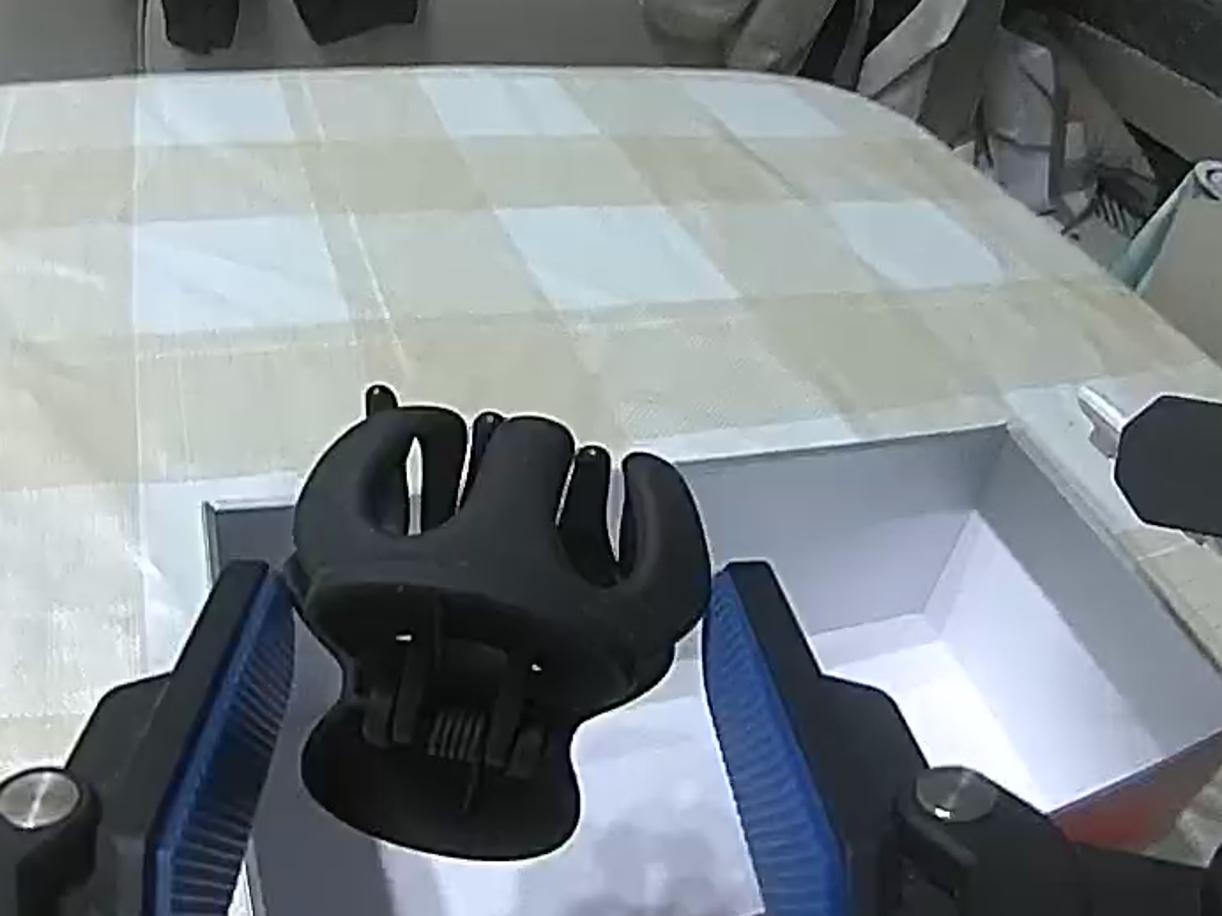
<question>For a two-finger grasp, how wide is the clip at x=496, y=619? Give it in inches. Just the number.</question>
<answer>1.6</answer>
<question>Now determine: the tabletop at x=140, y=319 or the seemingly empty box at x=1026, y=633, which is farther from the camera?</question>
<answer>tabletop</answer>
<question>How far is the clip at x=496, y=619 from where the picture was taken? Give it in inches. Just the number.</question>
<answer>4.2</answer>
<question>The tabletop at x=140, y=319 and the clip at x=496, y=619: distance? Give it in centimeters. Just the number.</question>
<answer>27.1</answer>
